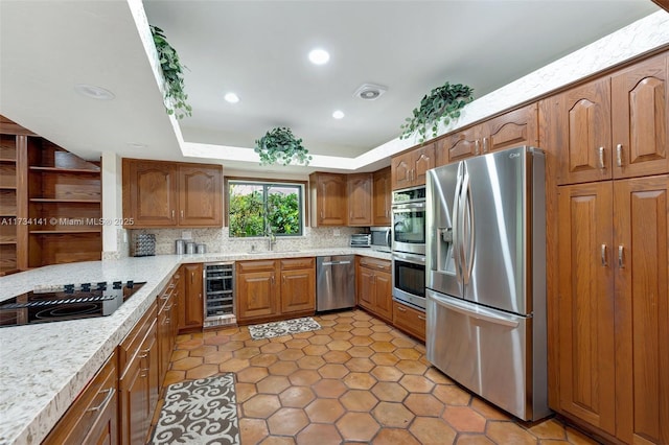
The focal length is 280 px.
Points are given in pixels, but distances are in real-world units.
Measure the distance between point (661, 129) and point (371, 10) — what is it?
1.61m

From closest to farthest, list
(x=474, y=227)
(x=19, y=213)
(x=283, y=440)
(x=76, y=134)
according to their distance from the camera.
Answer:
(x=283, y=440) < (x=474, y=227) < (x=76, y=134) < (x=19, y=213)

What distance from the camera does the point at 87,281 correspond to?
1.94 meters

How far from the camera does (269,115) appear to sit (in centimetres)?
322

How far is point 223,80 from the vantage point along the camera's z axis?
96.6 inches

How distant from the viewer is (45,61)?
1.37 meters

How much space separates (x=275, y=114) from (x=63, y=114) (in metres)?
1.80

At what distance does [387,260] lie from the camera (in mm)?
3498

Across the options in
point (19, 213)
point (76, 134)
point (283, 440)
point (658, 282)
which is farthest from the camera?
point (19, 213)

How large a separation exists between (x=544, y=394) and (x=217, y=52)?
320cm

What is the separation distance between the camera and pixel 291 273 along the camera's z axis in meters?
3.79

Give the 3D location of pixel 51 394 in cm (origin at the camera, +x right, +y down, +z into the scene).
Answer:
(-66, 40, 66)

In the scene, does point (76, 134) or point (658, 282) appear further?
point (76, 134)

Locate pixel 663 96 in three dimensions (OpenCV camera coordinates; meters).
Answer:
(1.57, -0.60, 1.34)

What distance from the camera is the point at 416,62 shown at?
223 cm

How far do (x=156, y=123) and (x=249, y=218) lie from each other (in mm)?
2200

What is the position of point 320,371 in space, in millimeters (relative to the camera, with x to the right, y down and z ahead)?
(-122, 1292, 2438)

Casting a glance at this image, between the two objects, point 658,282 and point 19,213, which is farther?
point 19,213

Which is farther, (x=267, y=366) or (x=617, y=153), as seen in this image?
(x=267, y=366)

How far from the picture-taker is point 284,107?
301cm

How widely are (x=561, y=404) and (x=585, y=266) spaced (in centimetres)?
87

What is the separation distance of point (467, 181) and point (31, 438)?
230 cm

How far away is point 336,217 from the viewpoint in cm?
449
